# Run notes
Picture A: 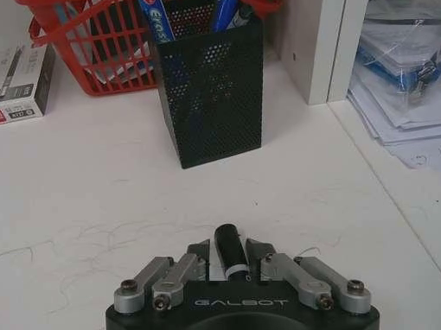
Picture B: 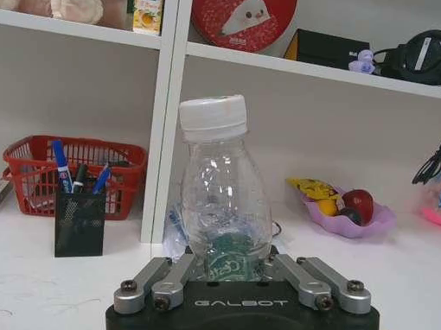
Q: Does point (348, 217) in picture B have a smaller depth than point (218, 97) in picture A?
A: no
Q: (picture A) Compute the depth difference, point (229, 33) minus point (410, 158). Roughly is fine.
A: about -6 cm
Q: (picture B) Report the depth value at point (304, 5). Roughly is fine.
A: about 76 cm
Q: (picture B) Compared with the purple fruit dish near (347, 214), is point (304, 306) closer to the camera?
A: yes
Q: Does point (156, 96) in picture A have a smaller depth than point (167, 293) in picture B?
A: no
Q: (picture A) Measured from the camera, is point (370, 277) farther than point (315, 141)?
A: no
